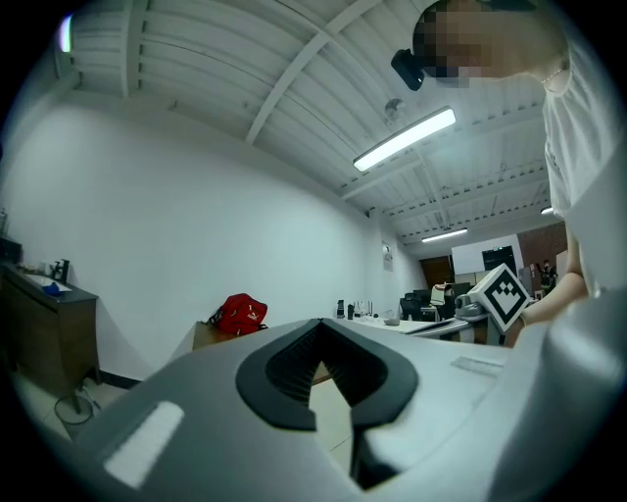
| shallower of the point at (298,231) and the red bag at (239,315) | red bag at (239,315) |
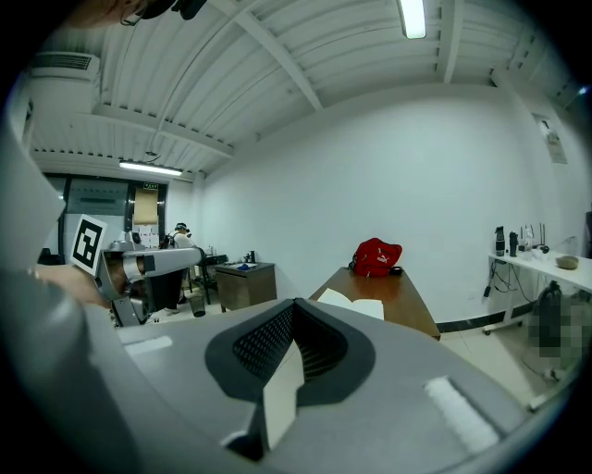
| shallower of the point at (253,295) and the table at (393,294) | table at (393,294) |
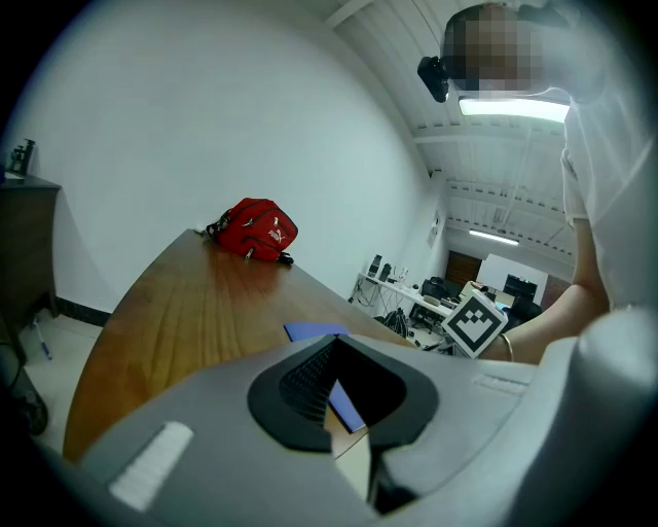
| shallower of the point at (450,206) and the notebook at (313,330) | notebook at (313,330) |
